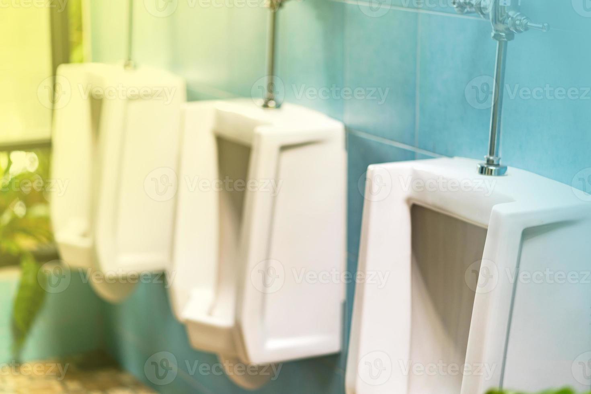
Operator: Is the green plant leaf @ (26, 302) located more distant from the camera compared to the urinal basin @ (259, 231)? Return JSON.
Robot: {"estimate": true}
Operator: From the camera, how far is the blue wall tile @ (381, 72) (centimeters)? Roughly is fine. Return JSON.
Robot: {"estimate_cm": 262}
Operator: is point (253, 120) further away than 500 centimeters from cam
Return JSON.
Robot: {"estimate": false}
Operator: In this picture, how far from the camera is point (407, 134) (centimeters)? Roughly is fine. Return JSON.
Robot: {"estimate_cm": 258}
